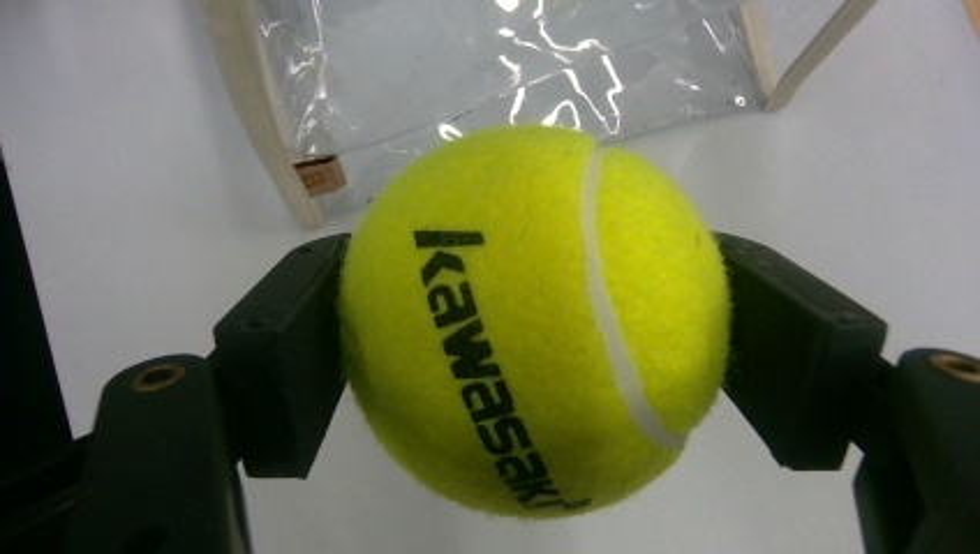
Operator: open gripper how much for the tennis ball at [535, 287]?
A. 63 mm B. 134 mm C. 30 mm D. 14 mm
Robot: A
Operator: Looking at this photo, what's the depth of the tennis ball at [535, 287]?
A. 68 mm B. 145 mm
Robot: A
